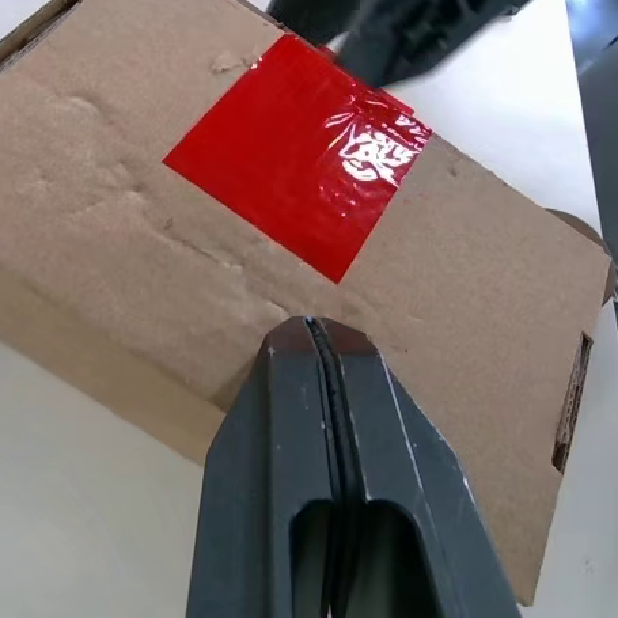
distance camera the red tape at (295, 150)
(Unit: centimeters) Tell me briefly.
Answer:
11.6 cm or so.
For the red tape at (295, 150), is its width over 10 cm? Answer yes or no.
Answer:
no
